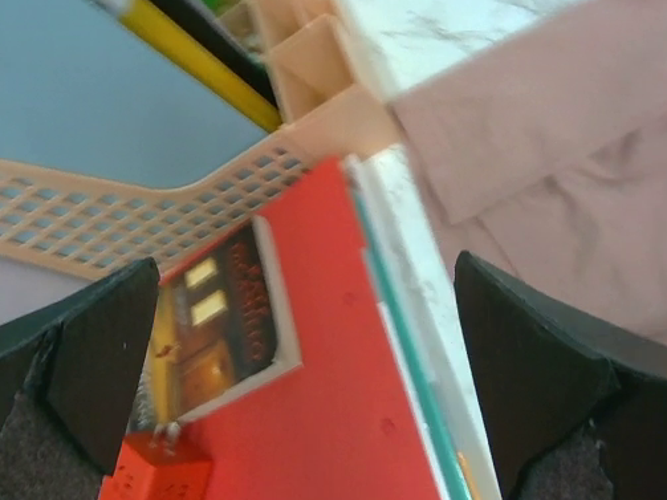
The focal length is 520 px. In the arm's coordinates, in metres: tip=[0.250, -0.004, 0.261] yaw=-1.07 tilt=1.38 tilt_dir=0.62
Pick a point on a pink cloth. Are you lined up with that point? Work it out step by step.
Pink cloth: pixel (569, 150)
Spot straight below the gripper: (508, 374)
Gap right in the image ≈ 0.067 m
Gap up in the image ≈ 0.146 m
Image right, in the arm's axes = (cos(yaw), sin(yaw)) = (cos(-1.07), sin(-1.07)) = (0.480, -0.877)
Image up, in the arm's axes = (-sin(yaw), cos(yaw)) = (0.877, 0.480)
Move = gap right × image right + gap up × image up = 0.067 × (0.480, -0.877) + 0.146 × (0.877, 0.480) = (0.160, 0.011) m
Goal = tip + move = (0.250, -0.004) + (0.160, 0.011) = (0.410, 0.007) m
Distance to move = √(0.160² + 0.011²) = 0.160 m
Lined up (within 0.02 m)? 0.160 ≥ 0.02, so no
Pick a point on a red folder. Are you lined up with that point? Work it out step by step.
Red folder: pixel (321, 444)
Spot straight below the gripper: (508, 374)
Gap right in the image ≈ -0.121 m
Gap up in the image ≈ -0.041 m
Image right, in the arm's axes = (cos(yaw), sin(yaw)) = (cos(-1.07), sin(-1.07)) = (0.480, -0.877)
Image up, in the arm's axes = (-sin(yaw), cos(yaw)) = (0.877, 0.480)
Move = gap right × image right + gap up × image up = -0.121 × (0.480, -0.877) + (-0.041) × (0.877, 0.480) = (-0.094, 0.086) m
Goal = tip + move = (0.250, -0.004) + (-0.094, 0.086) = (0.156, 0.082) m
Distance to move = √((-0.094)² + 0.086²) = 0.127 m
Lined up (within 0.02 m)? 0.127 ≥ 0.02, so no
